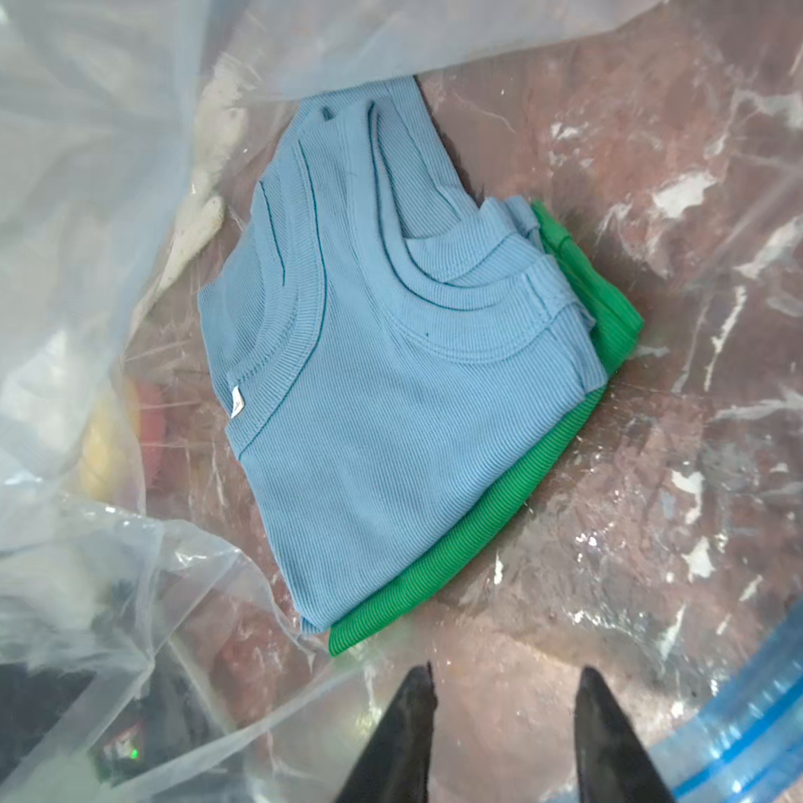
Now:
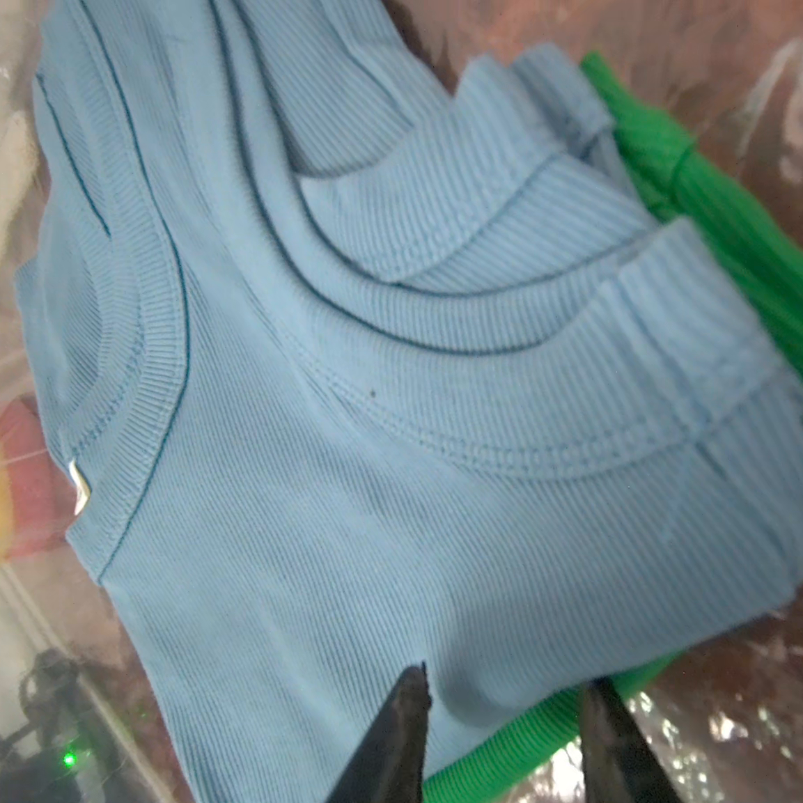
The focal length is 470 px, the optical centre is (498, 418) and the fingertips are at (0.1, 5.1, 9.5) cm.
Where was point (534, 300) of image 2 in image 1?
[500, 285]
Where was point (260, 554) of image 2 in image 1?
[346, 434]
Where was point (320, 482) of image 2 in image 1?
[387, 392]
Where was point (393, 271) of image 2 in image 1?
[445, 277]
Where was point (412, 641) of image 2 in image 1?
[428, 470]
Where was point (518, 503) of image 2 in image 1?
[486, 377]
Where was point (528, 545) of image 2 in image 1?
[487, 399]
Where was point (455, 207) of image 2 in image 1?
[474, 250]
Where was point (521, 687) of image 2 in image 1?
[473, 480]
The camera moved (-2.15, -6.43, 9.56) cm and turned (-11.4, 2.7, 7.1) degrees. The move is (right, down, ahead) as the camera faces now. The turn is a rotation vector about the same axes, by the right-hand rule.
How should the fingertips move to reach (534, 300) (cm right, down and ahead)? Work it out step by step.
In image 1: (500, 285)
Lens distortion: small, but non-square pixels can throw off triangulation
Depth by eye ≈ 7.6 cm
Right of the camera = (x − centre x) × depth ÷ focal length = (534 − 498) × 7.6 ÷ 470 = 0.6 cm
Down from the camera = (y − centre y) × depth ÷ focal length = (300 − 418) × 7.6 ÷ 470 = -1.9 cm
From the fingertips = (right, down, depth) − fingertips = (0.6, -1.9, 7.6) − (0.1, 5.1, 9.5) = (0.5, -7.0, -1.9) cm
Between the fingers? no
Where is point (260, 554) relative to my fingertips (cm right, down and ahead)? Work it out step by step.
In image 1: (346, 434)
Lens distortion: small
Without the rotation = (346, 434) rotated by (11.4, -2.7, -7.1) degrees = (317, 360)
Shift in y = 360 − 554 = -194 px
Pixels from centre = 360 − 418 = -58 px
Depth = (focal length × move down − pixels from centre × move ahead) ÷ shift = (470 × (-6.43) − (-58) × 9.56) ÷ (-194) = (-3022.1 − (-554.48)) ÷ (-194) = -2467.62 ÷ (-194) = 12.7 cm
Right of the camera ≈ -6.4 cm
Down from the camera ≈ 3.4 cm
From the fingertips = (right, down, depth) − fingertips = (-6.4, 3.4, 12.7) − (0.1, 5.1, 9.5) = (-6.5, -1.7, 3.2) cm
Between the fingers? no
